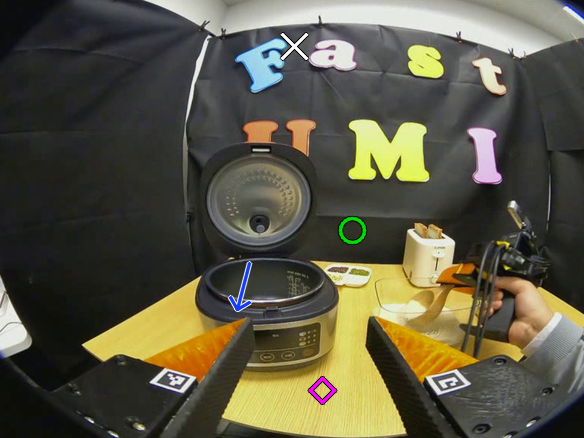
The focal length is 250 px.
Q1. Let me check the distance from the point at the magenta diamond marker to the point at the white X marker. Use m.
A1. 1.378 m

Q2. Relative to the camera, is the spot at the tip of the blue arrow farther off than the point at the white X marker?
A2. no

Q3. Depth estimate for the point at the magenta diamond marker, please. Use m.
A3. 0.262 m

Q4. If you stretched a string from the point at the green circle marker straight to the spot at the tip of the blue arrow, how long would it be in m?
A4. 0.707 m

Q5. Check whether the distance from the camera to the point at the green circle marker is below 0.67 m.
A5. no

